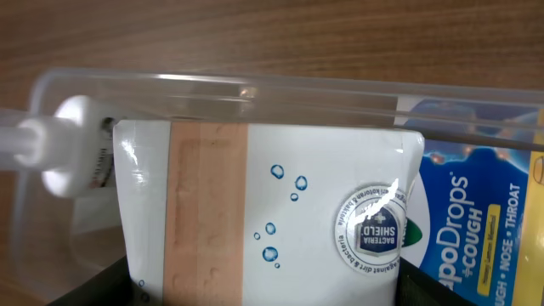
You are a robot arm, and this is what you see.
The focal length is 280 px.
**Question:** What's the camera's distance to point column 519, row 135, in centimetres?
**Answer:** It's roughly 17.2 cm from the lens.

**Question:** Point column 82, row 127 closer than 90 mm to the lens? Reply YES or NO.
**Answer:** NO

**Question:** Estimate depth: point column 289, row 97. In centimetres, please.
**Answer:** It's roughly 22.2 cm from the lens.

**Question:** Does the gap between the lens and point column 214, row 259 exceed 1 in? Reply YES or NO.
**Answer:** YES

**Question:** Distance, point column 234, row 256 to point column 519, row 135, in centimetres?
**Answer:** 19.7 cm

